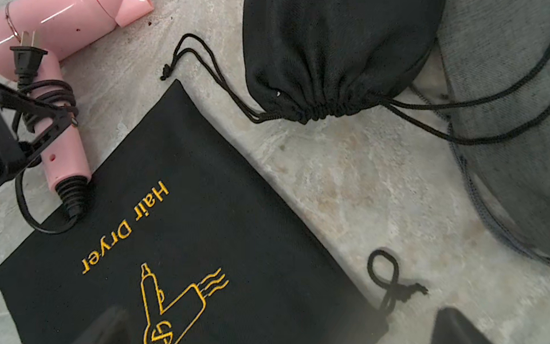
please estimate depth for the point at (212, 45)
About 38.3 cm
Estimate the camera's range to the point at (346, 264).
About 29.2 cm
What distance is the point at (464, 157) from the camera at?
About 26.8 cm
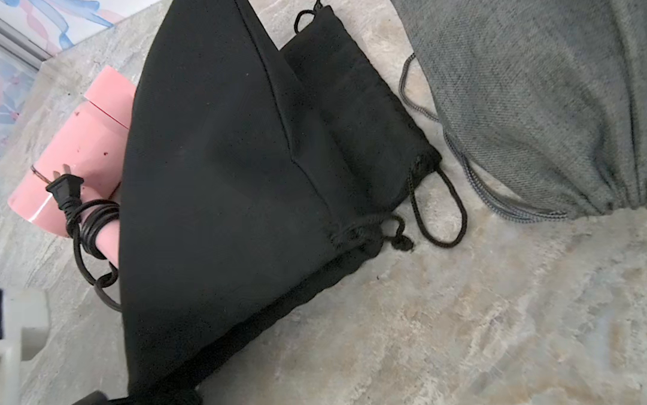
please estimate depth for the point at (374, 8)
About 41.1 cm
Estimate the camera's range to the point at (641, 247).
About 20.0 cm
What distance is the point at (270, 366) from the camera at?
About 30.1 cm
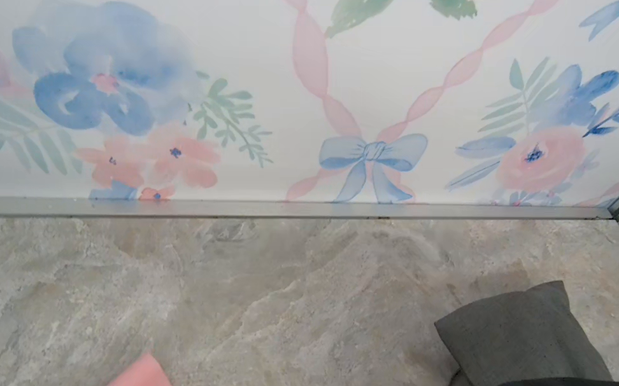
please estimate depth for the point at (240, 271)
About 47.9 cm
Estimate the camera's range to the point at (251, 217).
About 52.8 cm
What distance is the point at (429, 83) from the camera at?
About 48.5 cm
